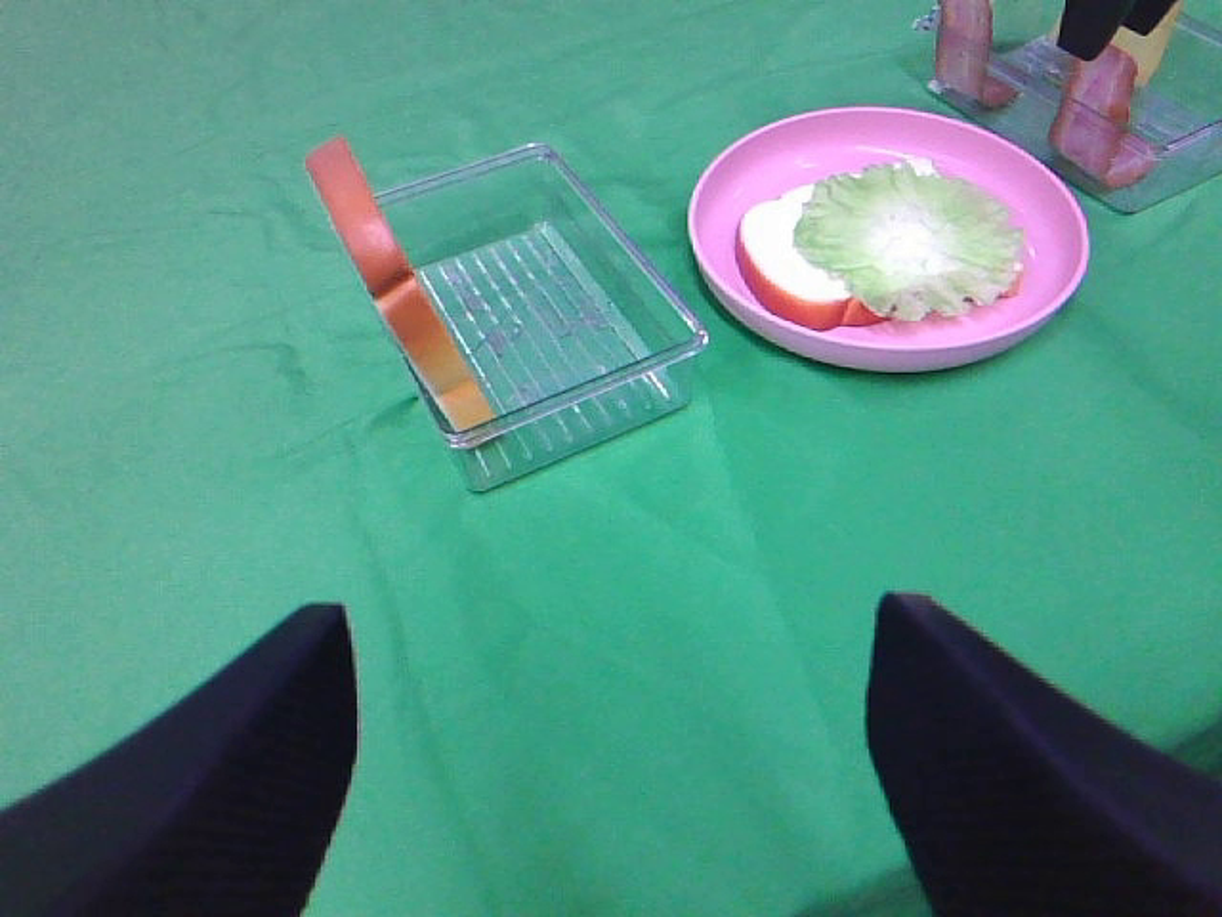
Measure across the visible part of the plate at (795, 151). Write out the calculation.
True size ≈ 20.7 cm
Edges: (690, 239), (1087, 239)
Size in pixels = 1087 - 690 = 397 px
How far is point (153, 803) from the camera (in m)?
0.074
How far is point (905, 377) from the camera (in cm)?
48.0
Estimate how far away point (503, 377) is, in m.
0.493
